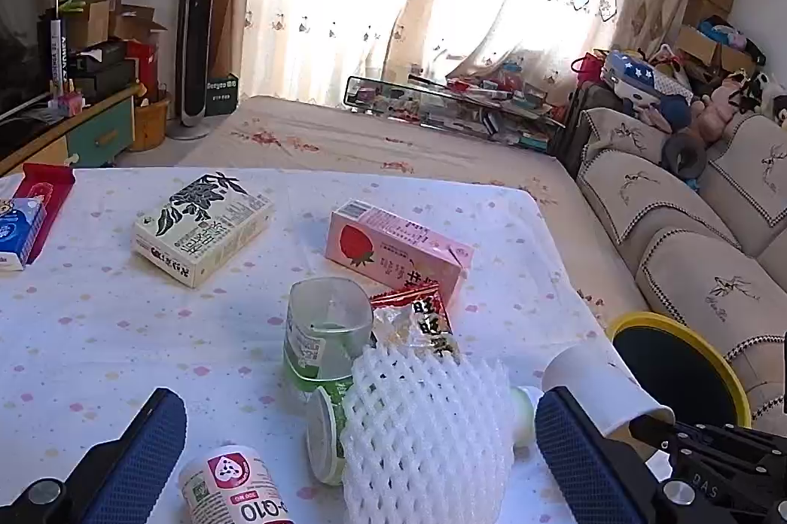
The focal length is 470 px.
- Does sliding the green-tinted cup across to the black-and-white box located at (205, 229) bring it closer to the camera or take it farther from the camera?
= farther
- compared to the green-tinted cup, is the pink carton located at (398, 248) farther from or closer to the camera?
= farther
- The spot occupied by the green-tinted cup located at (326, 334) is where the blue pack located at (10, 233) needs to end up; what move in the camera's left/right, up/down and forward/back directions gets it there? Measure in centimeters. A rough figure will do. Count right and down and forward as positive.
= (+30, +7, -8)
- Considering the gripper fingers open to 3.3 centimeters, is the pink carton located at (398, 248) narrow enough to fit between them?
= No
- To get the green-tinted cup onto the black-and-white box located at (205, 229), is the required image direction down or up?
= up
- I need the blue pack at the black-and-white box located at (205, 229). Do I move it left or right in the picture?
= right
